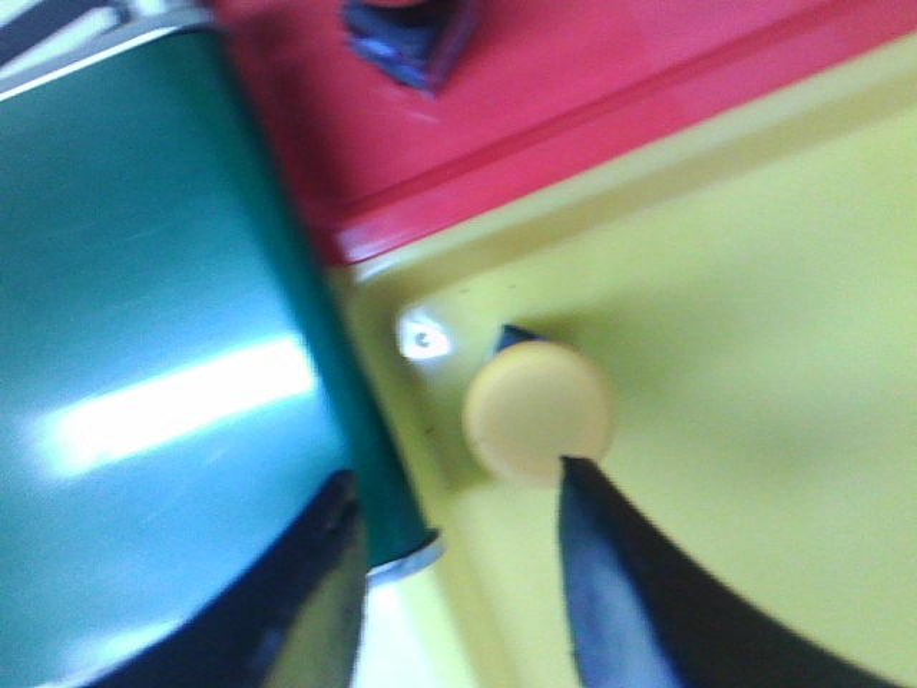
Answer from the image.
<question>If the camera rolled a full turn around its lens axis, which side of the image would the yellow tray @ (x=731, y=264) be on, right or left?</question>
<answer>right</answer>
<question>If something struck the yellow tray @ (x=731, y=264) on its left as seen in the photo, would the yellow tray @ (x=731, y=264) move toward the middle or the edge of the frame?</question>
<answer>the edge</answer>
